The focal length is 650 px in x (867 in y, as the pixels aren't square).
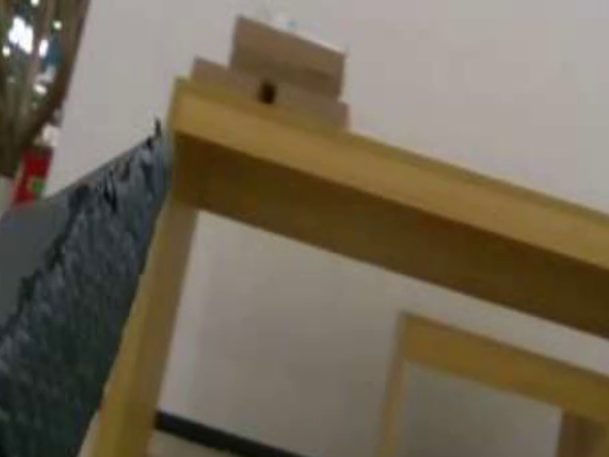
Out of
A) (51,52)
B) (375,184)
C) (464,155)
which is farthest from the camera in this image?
(51,52)

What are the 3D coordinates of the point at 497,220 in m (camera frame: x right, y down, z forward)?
(0.485, -0.015, 1.570)

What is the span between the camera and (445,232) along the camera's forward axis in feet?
6.16

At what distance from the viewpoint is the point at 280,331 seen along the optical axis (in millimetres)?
2224

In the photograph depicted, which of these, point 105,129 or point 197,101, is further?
point 105,129

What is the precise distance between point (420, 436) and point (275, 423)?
481mm

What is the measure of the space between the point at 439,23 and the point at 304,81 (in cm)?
76.7

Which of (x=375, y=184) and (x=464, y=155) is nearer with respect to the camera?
(x=375, y=184)

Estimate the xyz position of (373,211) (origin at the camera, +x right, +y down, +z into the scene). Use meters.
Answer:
(0.211, -0.040, 1.902)

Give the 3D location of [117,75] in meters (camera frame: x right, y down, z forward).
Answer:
(-0.639, -0.406, 2.325)

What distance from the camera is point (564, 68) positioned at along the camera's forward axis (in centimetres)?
217.8

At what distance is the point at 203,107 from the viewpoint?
164.0cm

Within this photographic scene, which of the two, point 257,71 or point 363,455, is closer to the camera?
point 257,71

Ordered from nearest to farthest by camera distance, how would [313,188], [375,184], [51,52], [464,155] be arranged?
1. [375,184]
2. [313,188]
3. [464,155]
4. [51,52]

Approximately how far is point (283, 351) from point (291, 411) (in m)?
0.15

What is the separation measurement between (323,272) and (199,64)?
0.78 meters

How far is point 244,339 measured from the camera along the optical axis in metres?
2.23

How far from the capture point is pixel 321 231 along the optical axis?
6.340 ft

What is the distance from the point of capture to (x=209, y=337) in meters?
2.24

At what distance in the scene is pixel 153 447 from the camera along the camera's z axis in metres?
2.06

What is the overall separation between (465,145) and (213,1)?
3.173ft

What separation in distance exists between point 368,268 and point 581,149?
814 millimetres

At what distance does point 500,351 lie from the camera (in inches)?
66.08
